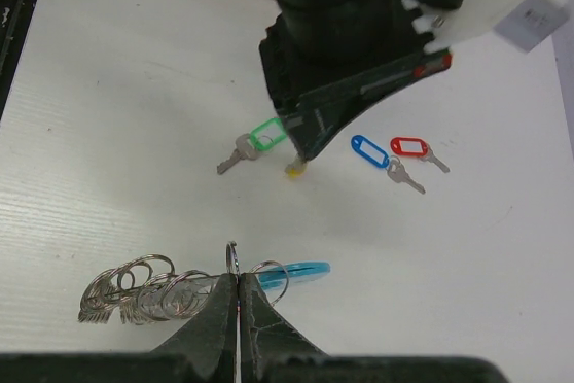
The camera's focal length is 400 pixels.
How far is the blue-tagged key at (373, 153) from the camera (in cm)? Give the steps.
Physical size ≈ 4.8 cm
Opposite edges: (352, 139), (389, 164)
Size in pixels = √((389 - 352)² + (164 - 139)²) = 45 px
Depth = focal length · physical size / size in pixels = 400 · 4.8 / 45 = 42.7 cm
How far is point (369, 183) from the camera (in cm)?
41.1
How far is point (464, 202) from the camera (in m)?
0.459
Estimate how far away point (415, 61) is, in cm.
20.6
